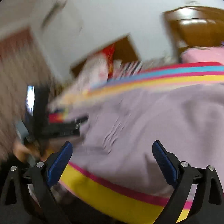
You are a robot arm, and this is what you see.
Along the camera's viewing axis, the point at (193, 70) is 30.2 cm out.
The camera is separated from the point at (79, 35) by 152.0 cm.
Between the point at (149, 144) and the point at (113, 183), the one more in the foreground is the point at (113, 183).
